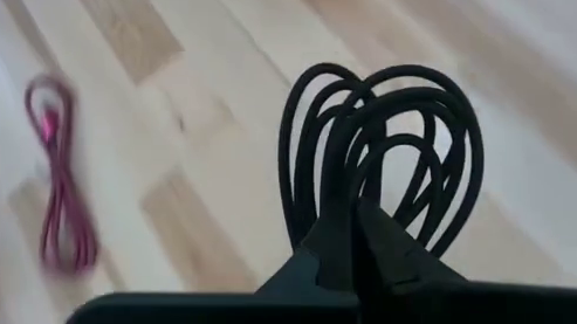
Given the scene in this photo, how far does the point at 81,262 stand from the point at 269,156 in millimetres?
150

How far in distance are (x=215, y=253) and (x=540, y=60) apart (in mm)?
227

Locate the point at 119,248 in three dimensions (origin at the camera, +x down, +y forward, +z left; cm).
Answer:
(5.9, 26.4, 11.4)

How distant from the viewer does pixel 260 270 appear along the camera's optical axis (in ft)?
0.765

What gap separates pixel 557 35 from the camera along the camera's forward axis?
0.213 meters

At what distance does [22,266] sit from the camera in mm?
285

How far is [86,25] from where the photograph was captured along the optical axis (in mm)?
322

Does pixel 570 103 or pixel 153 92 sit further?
pixel 153 92

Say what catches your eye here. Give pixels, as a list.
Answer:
- coiled black cable [383, 143]

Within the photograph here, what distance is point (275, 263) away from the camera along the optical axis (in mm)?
231

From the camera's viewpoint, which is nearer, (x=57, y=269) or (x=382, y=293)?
(x=382, y=293)

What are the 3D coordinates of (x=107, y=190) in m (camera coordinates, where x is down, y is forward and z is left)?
(0.020, 0.278, 0.129)

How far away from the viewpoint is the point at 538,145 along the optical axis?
0.669 feet

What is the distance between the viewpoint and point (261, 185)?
0.245 meters

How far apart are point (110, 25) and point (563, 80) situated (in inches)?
12.87

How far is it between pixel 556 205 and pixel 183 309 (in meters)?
0.221

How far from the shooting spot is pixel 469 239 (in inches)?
8.03

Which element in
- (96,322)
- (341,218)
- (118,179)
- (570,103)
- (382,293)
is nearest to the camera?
(96,322)
